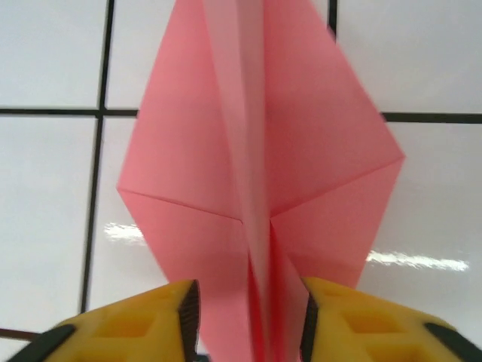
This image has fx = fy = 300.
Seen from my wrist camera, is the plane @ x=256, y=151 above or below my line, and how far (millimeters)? 32 millimetres up relative to the gripper axis.
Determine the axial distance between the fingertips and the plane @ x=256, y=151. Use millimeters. 41 millimetres forward.
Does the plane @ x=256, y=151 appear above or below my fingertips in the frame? The plane @ x=256, y=151 appears above the fingertips in the frame.
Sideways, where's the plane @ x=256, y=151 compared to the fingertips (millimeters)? Looks like 4 millimetres right.
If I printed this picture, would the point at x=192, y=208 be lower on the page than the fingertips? No.
